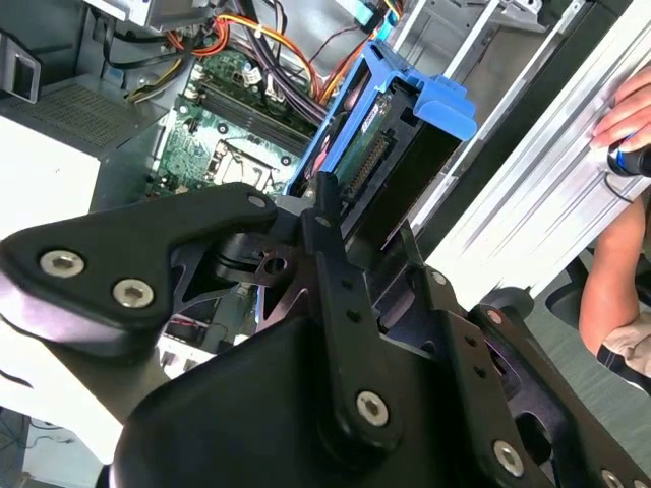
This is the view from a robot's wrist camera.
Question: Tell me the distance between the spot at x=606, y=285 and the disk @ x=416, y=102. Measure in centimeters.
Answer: About 65.2 centimeters, straight-line.

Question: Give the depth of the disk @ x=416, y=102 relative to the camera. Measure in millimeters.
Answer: It's 122 millimeters away.

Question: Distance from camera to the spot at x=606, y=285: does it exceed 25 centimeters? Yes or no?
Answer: yes

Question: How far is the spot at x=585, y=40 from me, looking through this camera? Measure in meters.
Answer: Close to 0.237 meters.

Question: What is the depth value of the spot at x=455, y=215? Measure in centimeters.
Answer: Maybe 30.1 centimeters.

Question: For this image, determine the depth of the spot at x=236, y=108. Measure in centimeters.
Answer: 40.9 centimeters.

